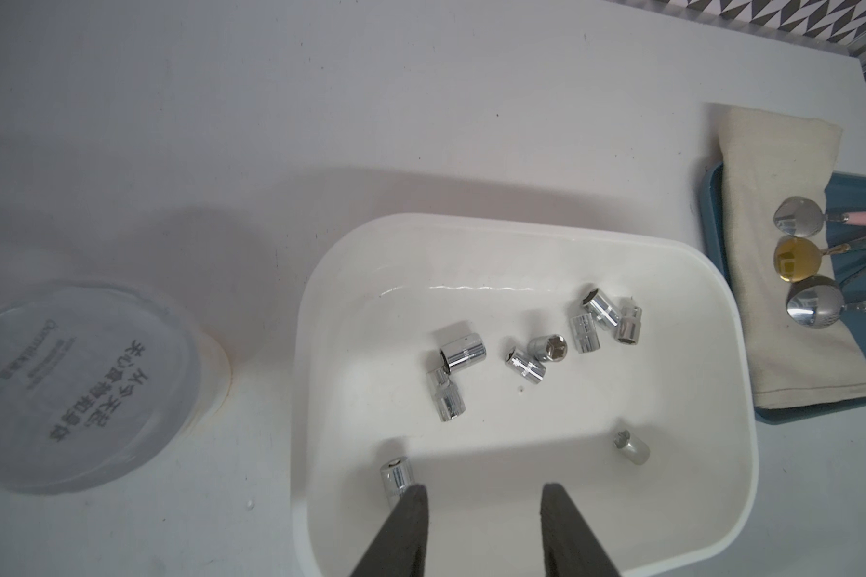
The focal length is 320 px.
1. If the stubby chrome socket at (465, 352) got shoved toward the short socket at (597, 304), would it move to the right from the camera's view?
yes
2. Seen from the camera, would moving rightward make the gripper's sideways miss of the short socket at (597, 304) worse?
no
